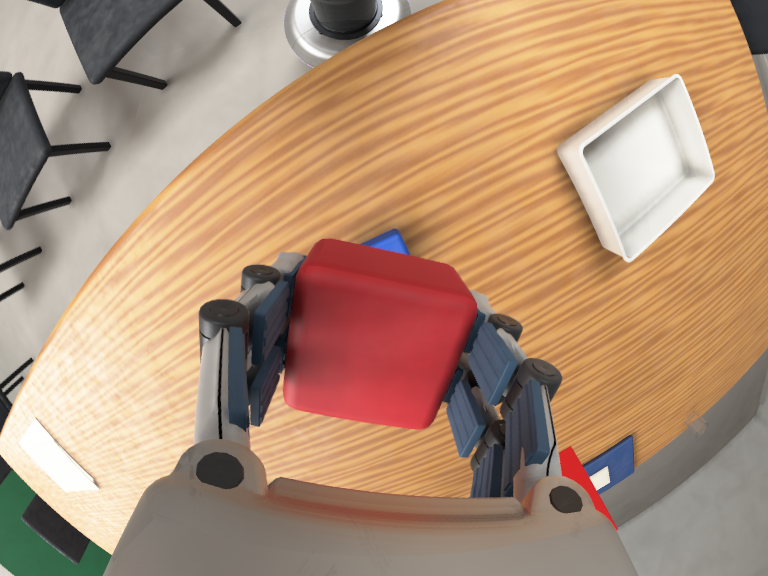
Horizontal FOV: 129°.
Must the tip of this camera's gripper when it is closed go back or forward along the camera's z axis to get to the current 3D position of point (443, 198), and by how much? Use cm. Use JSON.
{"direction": "forward", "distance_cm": 37.2}

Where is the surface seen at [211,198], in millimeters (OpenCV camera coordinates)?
(-284, -147, 501)

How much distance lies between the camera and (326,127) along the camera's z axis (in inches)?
18.57

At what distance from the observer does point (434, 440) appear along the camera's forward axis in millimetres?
711

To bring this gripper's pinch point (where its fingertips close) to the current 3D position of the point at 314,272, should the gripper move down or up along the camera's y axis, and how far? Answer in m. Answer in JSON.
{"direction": "up", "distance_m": 0.026}

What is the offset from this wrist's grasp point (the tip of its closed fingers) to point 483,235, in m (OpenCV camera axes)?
(0.168, -0.107, 0.396)

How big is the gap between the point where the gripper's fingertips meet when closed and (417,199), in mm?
407

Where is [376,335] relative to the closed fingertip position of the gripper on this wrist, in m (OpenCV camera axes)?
(0.001, -0.003, -0.020)

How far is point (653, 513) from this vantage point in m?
2.479

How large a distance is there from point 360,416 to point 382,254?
0.072m

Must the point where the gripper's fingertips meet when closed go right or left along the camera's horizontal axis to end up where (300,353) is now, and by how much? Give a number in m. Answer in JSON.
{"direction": "left", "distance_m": 0.029}

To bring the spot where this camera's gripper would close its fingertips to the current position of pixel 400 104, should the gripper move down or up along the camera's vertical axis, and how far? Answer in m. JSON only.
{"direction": "up", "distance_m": 0.296}

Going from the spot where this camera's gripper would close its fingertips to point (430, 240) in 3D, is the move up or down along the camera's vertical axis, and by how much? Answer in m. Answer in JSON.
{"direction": "up", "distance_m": 0.097}

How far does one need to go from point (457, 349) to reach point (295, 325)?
6.4 cm

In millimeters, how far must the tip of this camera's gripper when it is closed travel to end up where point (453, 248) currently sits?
428

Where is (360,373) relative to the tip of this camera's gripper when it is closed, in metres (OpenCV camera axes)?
(-0.006, 0.014, -0.014)

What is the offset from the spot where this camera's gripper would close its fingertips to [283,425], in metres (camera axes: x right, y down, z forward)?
(-0.215, 0.278, 0.533)

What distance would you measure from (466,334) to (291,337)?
0.069 meters

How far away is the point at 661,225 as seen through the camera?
471 millimetres

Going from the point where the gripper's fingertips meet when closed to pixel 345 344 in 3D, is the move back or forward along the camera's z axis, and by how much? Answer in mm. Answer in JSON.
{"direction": "back", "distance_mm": 19}
